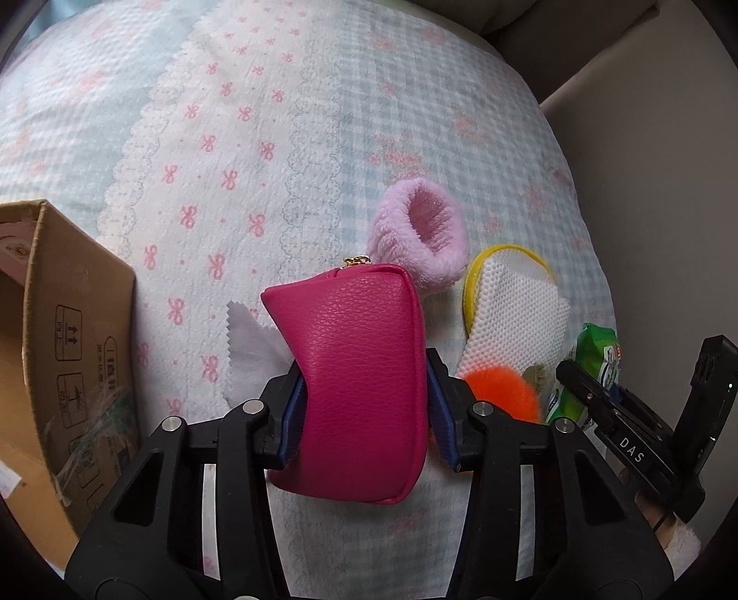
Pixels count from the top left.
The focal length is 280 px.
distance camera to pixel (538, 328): 7.9 in
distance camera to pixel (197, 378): 5.4 in
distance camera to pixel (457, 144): 9.7 in
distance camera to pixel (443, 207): 6.4 in
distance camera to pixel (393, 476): 3.4 in
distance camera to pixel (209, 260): 6.0 in
